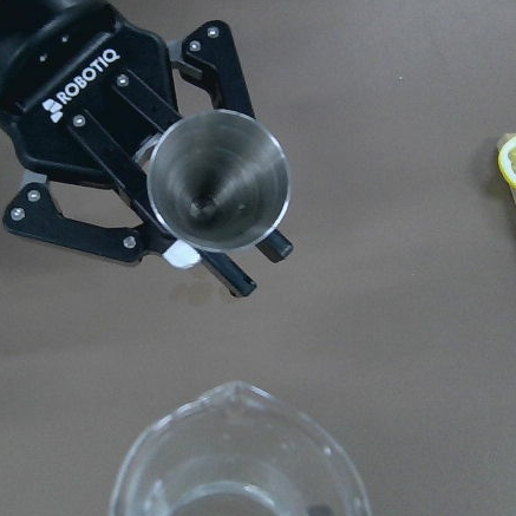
The estimated depth of the metal cup near (219, 187) from the camera is twenty-two centimetres.
To grasp the metal cup near (219, 187), the gripper must open about five centimetres.
